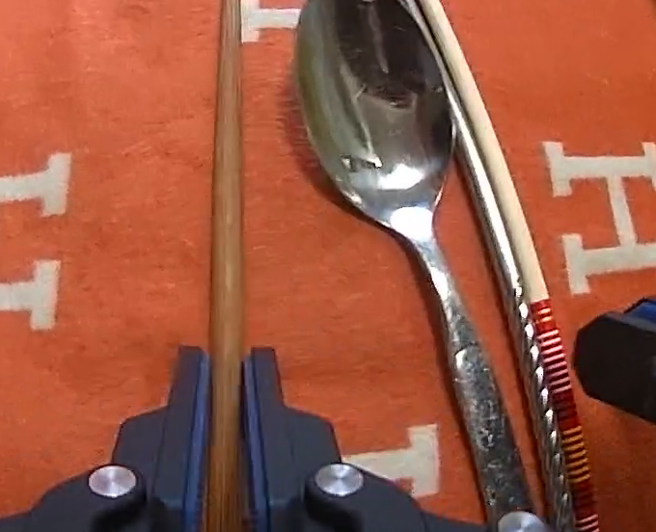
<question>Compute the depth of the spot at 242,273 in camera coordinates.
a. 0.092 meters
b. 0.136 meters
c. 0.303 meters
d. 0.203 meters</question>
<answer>b. 0.136 meters</answer>
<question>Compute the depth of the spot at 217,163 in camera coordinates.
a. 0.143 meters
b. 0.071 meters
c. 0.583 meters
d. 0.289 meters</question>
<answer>a. 0.143 meters</answer>
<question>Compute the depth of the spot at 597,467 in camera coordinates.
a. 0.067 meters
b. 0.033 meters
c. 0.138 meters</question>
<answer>c. 0.138 meters</answer>
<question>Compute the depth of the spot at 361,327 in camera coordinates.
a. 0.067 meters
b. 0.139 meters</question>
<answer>b. 0.139 meters</answer>
